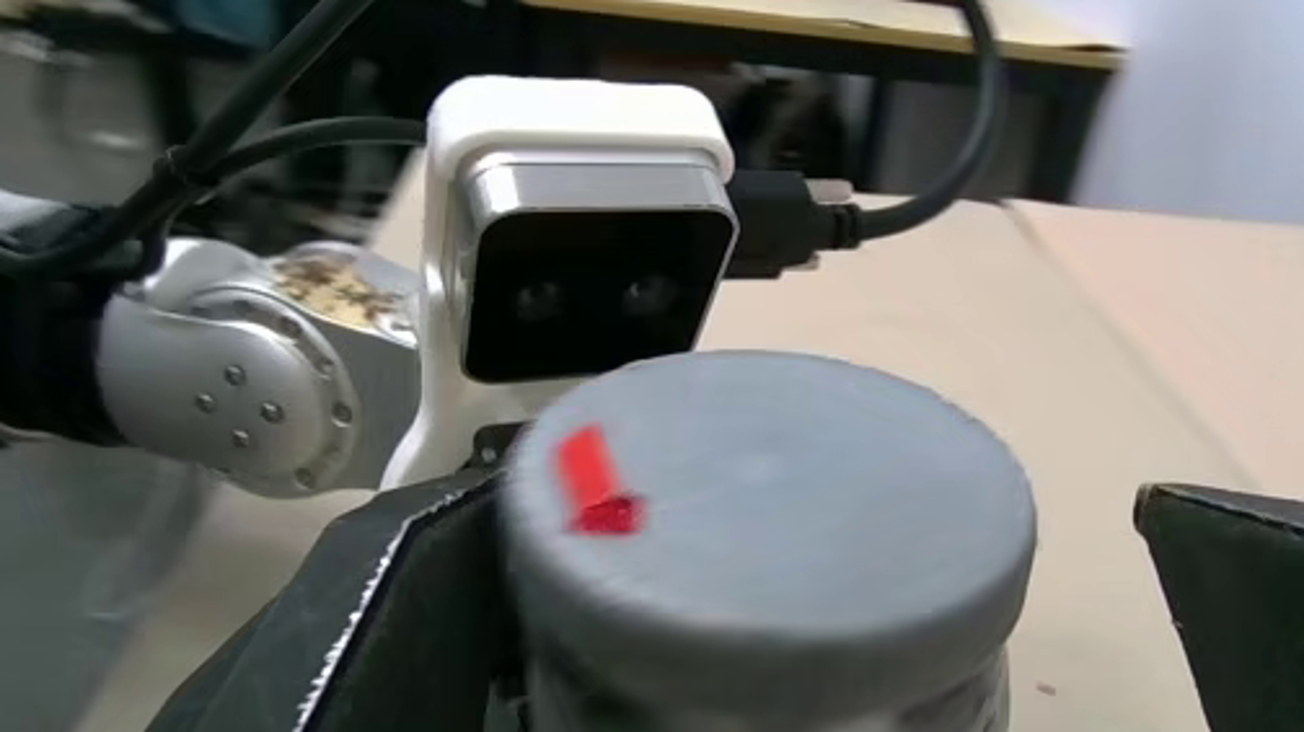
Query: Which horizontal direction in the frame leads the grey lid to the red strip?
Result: Left.
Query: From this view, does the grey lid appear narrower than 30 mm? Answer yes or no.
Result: No.
